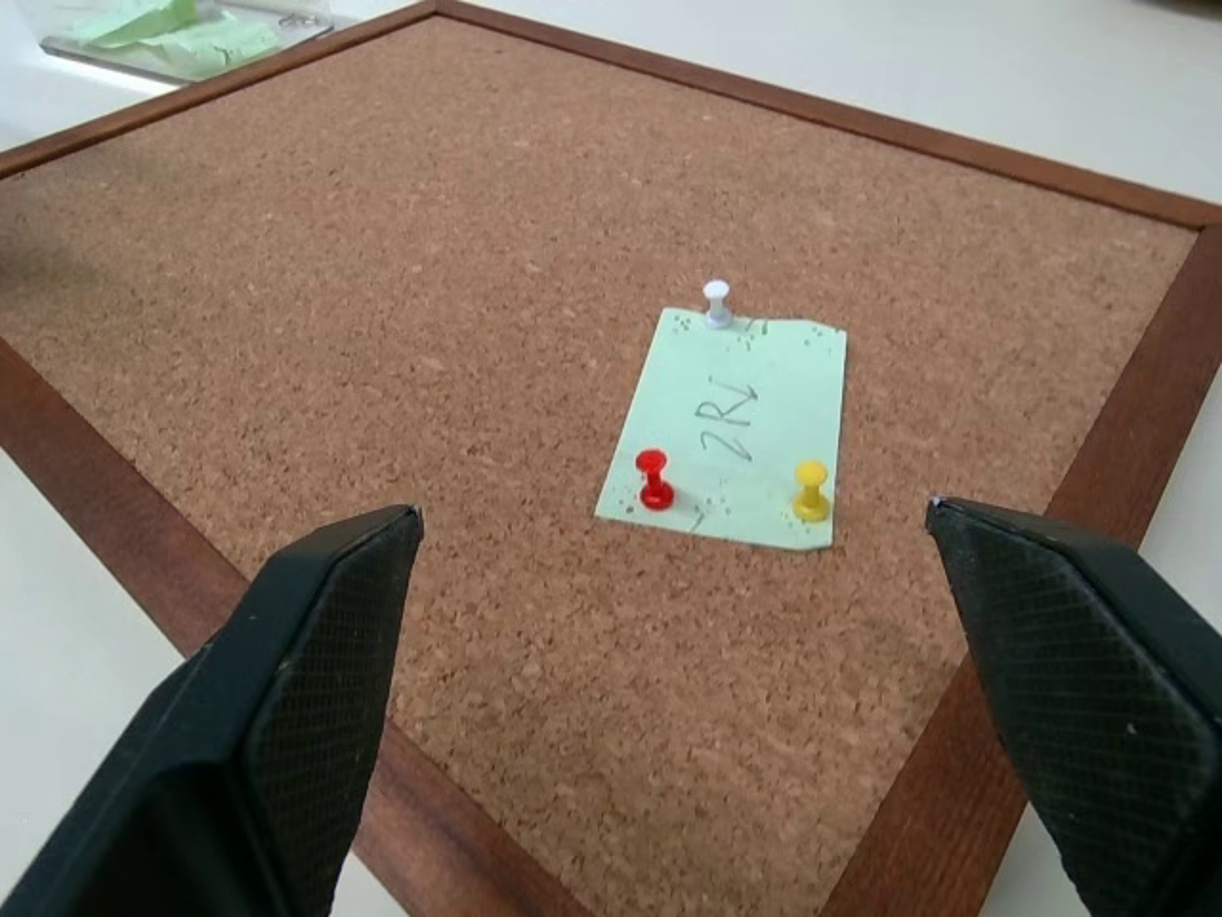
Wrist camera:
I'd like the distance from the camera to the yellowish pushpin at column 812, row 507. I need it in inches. 6.3
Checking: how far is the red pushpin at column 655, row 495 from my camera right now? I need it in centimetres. 16.5
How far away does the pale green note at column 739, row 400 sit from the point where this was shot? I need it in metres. 0.187
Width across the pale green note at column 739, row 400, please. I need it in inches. 2.0
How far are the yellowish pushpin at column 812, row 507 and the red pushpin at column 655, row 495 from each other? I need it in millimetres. 34
